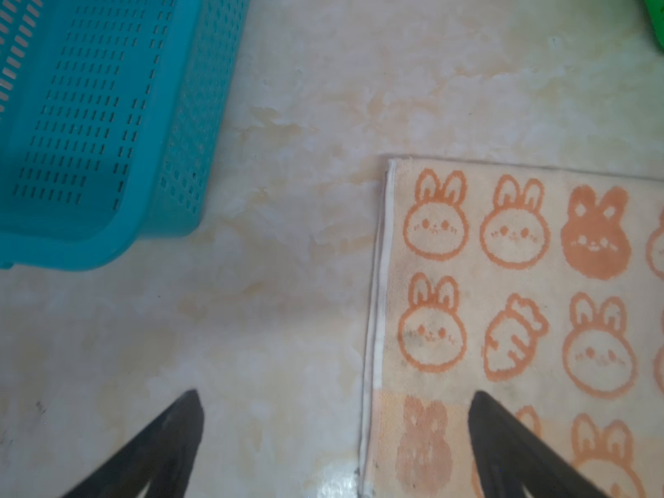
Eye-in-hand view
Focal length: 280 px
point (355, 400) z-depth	207 millimeters
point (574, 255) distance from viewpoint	212 millimeters
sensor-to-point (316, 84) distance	253 millimeters
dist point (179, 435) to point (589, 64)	367 millimeters
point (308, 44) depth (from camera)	261 millimeters
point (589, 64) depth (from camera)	237 millimeters
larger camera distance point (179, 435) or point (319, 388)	Point (319, 388)
